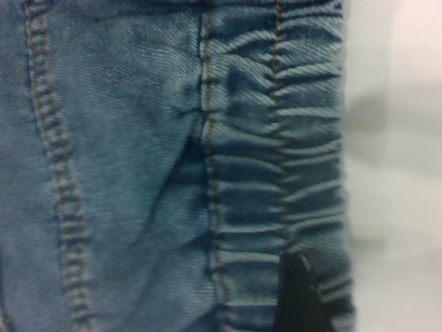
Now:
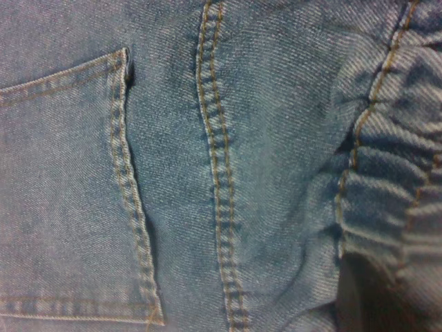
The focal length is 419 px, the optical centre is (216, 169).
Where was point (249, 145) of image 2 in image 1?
[88, 156]
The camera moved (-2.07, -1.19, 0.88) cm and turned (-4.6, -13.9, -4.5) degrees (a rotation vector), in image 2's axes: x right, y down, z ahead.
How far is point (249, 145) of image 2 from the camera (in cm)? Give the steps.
In image 1: (88, 156)
Lens distortion: small
Without the rotation = (88, 156) rotated by (4.6, 13.9, 4.5) degrees = (196, 118)
Parallax in x = 196 - 249 = -53 px
Pixels from centre = 196 - 216 = -20 px
Depth = (focal length · move right - pixels from centre · move ahead) / parallax = (419 · (-2.07) - (-20) · 0.88) / (-53) = (-867.33 - (-17.6)) / (-53) = -849.73 / (-53) = 16.0 cm
